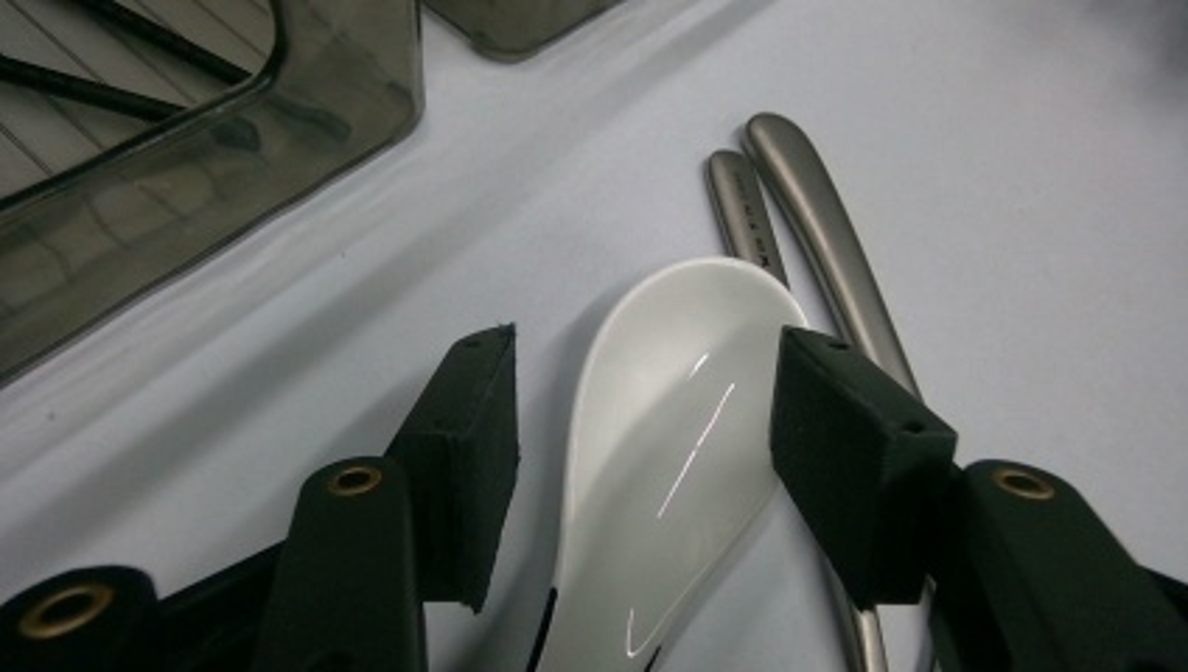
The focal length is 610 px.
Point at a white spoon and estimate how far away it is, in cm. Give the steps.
Location: (671, 477)
Edge pixels: (569, 454), (773, 486)
Span in the image = √((773 − 569)² + (486 − 454)²) = 206 px
Actual span ≈ 3.7 cm
Depth = focal length × actual span / span in the image = 610 × 3.7 / 206 = 11.0 cm
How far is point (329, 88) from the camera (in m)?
0.12
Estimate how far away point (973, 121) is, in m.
0.19
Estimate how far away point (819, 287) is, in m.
0.15
